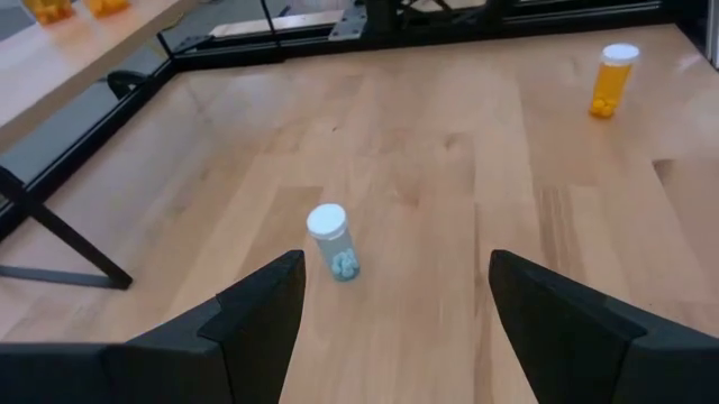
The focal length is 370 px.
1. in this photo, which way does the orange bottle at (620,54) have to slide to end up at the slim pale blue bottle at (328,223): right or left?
left
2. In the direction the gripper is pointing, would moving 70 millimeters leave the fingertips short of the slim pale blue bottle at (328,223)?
yep
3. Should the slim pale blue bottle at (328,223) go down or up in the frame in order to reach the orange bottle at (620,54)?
up
